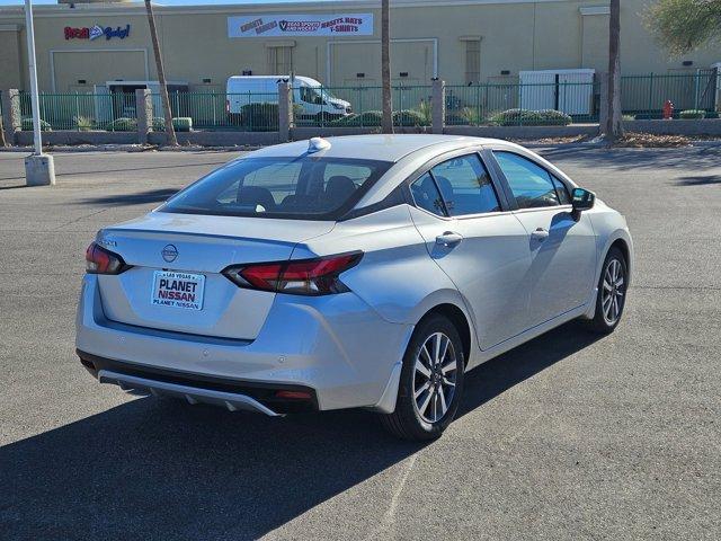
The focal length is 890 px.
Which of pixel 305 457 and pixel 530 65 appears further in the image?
pixel 530 65

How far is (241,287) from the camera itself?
14.3 feet

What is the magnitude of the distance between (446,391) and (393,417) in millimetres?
463

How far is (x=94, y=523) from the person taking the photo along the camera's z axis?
4.10 m

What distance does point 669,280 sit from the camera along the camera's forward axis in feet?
30.2

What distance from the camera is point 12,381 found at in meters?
6.15

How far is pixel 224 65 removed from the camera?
5250 cm

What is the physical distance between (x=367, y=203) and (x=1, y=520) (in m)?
2.41

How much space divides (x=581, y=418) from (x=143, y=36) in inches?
2036

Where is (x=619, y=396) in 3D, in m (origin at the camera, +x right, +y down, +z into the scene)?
(1.66, 0.81, 5.71)

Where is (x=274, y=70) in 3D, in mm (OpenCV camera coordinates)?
(-5055, -11730, 52156)

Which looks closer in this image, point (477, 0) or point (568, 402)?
point (568, 402)

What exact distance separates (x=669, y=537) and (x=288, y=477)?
1856 mm

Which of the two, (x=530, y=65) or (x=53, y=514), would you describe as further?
(x=530, y=65)

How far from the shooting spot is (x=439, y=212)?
17.3 ft

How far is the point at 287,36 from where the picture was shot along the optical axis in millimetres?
51688

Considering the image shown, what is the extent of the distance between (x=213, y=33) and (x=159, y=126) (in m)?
15.9

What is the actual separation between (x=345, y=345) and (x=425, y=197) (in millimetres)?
1256

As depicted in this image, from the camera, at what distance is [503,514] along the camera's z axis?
414cm

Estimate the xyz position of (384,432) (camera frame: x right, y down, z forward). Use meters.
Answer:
(0.14, 0.93, 5.14)

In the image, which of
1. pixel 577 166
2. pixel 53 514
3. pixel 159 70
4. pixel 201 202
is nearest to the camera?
pixel 53 514

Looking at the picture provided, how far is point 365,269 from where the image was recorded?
4.51 meters

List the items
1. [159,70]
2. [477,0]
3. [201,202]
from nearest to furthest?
[201,202]
[159,70]
[477,0]
